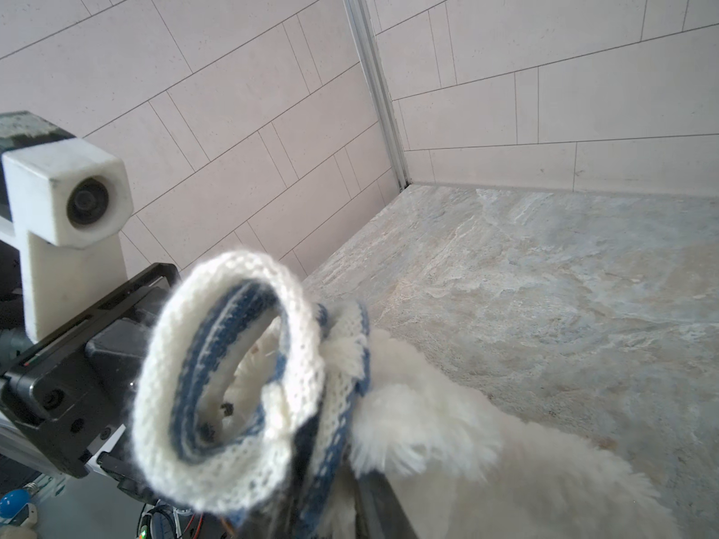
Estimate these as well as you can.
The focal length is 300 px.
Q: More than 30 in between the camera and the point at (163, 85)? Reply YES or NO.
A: NO
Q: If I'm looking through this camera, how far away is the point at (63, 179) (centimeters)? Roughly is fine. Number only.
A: 10
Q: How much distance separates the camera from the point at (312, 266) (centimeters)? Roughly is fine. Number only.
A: 80
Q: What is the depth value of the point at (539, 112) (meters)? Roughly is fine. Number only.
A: 0.60
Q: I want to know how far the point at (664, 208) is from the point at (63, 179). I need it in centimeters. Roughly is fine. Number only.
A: 68
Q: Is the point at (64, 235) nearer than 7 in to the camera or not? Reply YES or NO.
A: YES
